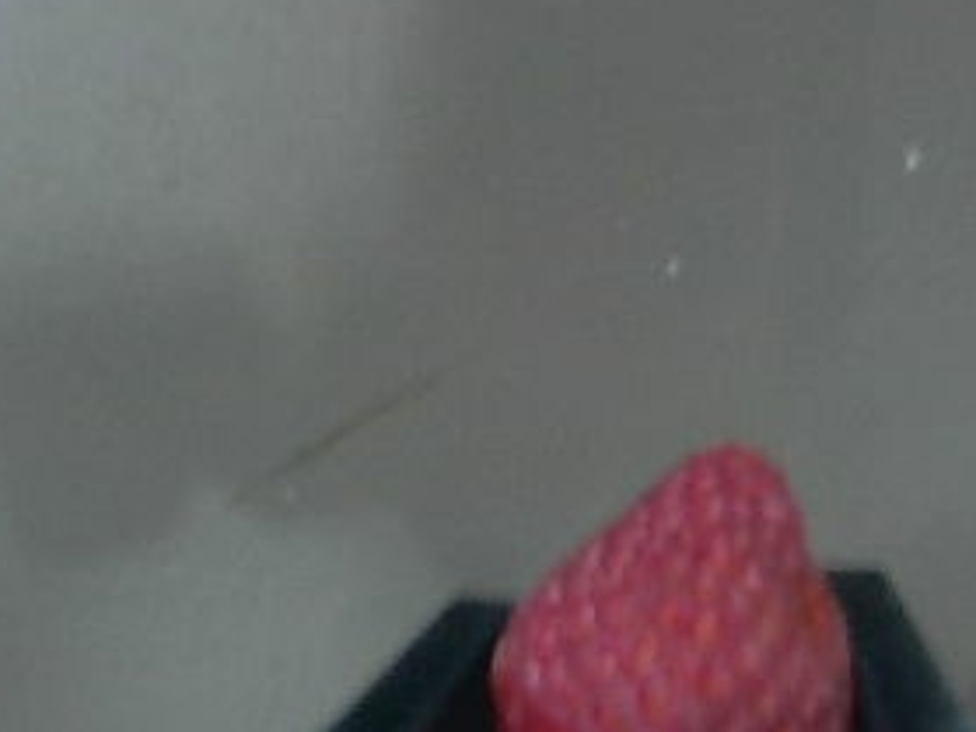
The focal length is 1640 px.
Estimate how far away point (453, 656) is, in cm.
13.7
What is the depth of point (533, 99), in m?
0.146
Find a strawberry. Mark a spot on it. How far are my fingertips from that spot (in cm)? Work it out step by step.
Where the fingertips would meet: pixel (657, 678), depth ≈ 15.9 cm
Strawberry: pixel (669, 681), depth ≈ 12.7 cm
Ahead = object depth − fingertip depth = 12.7 − 15.9 = -3.2 cm
Right of the fingertips ≈ -0.1 cm
Down from the fingertips ≈ -0.8 cm
Distance = √(ahead² + right² + down²) = √((-3.2)² + (-0.1)² + (-0.8)²) = 3.3 cm
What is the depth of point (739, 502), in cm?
14.0
